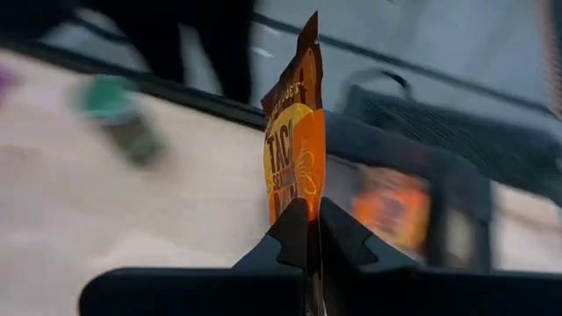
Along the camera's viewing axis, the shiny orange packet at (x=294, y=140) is 12 centimeters out.
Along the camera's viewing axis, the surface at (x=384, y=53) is 140 centimeters out.
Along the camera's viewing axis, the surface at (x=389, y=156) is 33 centimeters out.
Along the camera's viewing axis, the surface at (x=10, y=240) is 28 centimeters out.
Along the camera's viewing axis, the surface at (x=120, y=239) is 29 centimeters out.
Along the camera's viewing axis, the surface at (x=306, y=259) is 6 centimeters out.
